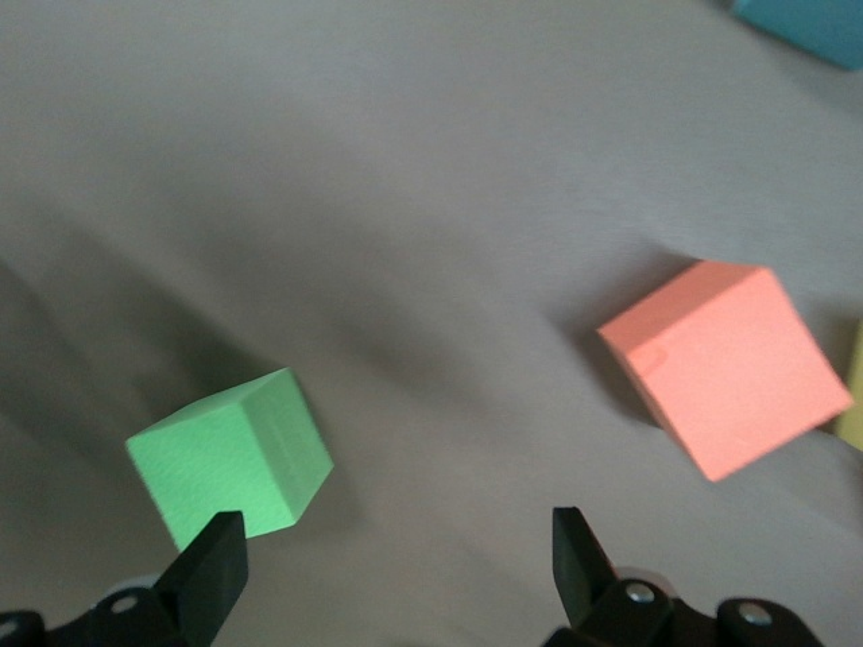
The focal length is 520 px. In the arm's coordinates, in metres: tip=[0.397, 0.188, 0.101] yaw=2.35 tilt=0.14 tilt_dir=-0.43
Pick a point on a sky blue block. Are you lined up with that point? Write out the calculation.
Sky blue block: at (825, 27)
Going straight down, the gripper lands at: (437, 407)
Error right in the image ~ 0.159 m
Error up in the image ~ 0.167 m
Image right, in the arm's axes = (cos(yaw), sin(yaw)) = (cos(2.35), sin(2.35)) = (-0.703, 0.711)
Image up, in the arm's axes = (-sin(yaw), cos(yaw)) = (-0.711, -0.703)
Move = error right * image right + error up * image up = 0.159 * (-0.703, 0.711) + 0.167 * (-0.711, -0.703) = (-0.231, -0.004) m
New position = tip + move = (0.397, 0.188) + (-0.231, -0.004) = (0.166, 0.184) m
Distance to move = sqrt((-0.231)**2 + (-0.004)**2) = 0.231 m
Lined up (within 0.02 m)? 0.231 >= 0.02, so no
